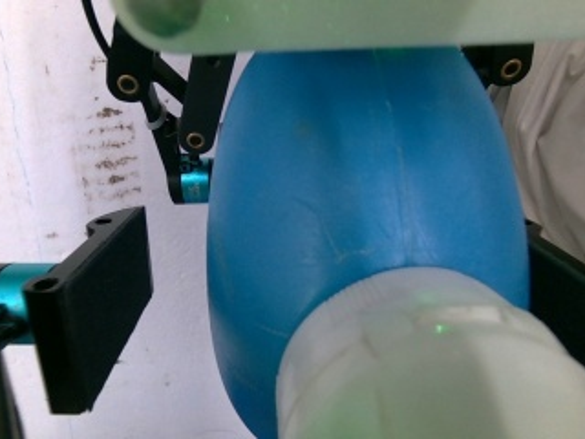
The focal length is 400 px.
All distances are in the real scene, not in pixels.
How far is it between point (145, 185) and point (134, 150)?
0.025m

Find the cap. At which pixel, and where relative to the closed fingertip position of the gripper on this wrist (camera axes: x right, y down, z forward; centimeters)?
[432, 366], offset (1.3, 1.0, -6.6)

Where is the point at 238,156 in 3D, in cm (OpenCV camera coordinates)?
(-1.0, -1.1, 7.0)

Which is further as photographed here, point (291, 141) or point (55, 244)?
point (55, 244)

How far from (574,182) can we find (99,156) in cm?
41.8

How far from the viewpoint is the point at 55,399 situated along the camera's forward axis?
71mm

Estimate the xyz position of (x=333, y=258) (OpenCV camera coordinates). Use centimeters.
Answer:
(0.6, 0.6, 6.3)

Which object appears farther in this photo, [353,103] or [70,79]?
[70,79]

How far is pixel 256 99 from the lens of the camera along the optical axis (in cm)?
6.9

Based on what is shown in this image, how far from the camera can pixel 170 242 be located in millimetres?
282

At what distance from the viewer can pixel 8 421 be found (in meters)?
0.044

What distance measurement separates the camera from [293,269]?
64 mm

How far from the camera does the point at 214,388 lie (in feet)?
0.998

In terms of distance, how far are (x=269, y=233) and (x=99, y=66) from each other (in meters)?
0.252

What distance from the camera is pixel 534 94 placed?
1.316 feet

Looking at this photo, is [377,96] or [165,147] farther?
[165,147]

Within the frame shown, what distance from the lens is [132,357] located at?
11.44 inches

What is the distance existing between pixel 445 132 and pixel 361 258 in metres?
0.025
